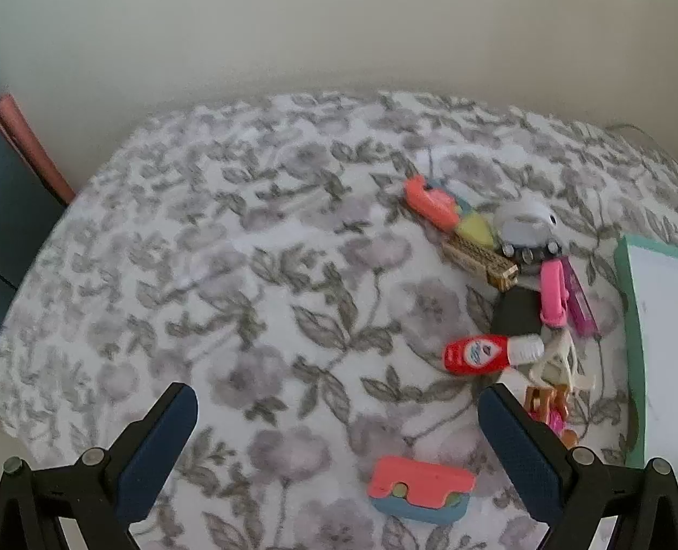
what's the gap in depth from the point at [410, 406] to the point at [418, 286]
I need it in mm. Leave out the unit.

53

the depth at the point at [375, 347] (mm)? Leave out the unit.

261

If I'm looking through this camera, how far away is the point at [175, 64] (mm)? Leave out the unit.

537

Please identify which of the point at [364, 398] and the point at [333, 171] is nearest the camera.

point at [364, 398]

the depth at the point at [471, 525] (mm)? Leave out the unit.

171

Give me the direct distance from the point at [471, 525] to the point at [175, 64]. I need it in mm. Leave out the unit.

849

